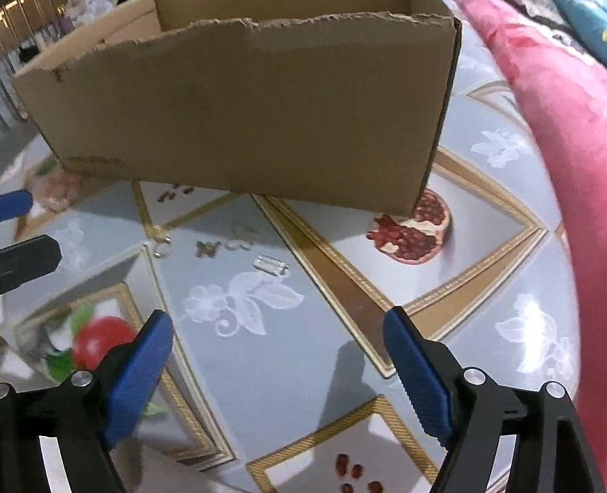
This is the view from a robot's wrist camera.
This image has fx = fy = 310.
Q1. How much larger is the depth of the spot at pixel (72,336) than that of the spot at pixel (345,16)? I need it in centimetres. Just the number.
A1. 5.4

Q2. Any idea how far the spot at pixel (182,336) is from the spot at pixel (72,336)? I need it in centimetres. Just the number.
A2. 7.6

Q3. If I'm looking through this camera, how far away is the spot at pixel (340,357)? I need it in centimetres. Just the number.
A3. 13.4

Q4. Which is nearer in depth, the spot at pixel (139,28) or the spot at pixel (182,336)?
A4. spot at pixel (182,336)

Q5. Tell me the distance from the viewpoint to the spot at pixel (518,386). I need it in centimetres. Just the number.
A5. 11.0

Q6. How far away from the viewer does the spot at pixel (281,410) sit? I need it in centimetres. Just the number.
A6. 12.2

